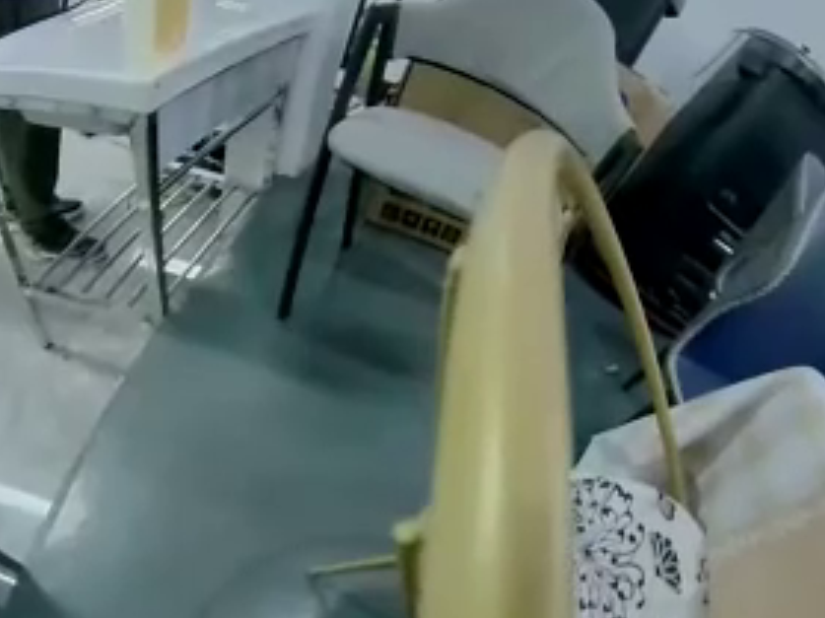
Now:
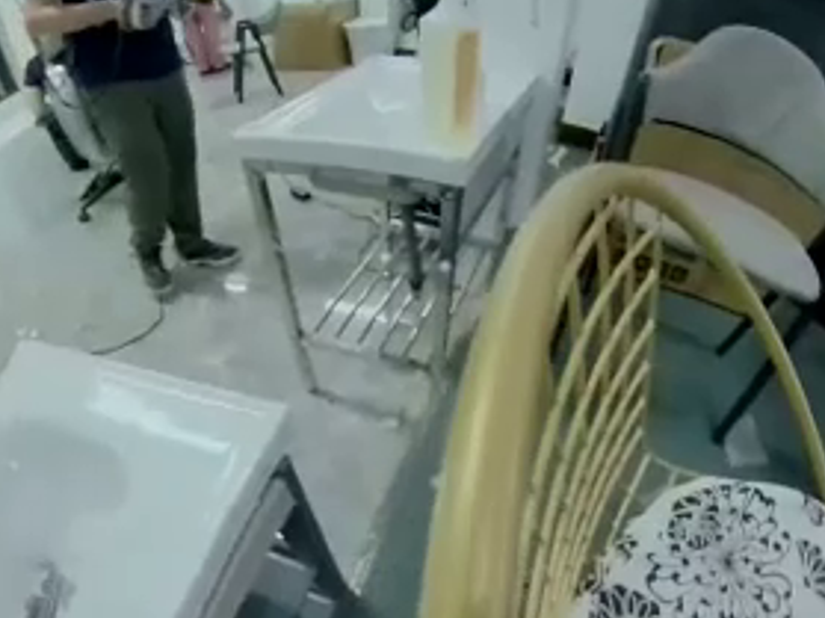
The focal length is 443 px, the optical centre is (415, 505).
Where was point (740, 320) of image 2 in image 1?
hidden
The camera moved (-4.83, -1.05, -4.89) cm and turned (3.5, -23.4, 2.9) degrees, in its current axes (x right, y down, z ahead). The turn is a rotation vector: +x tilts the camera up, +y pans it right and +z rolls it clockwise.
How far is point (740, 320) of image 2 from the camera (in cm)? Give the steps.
Match in image 1: hidden, so can't triangulate
Estimated depth ≈ 116.8 cm
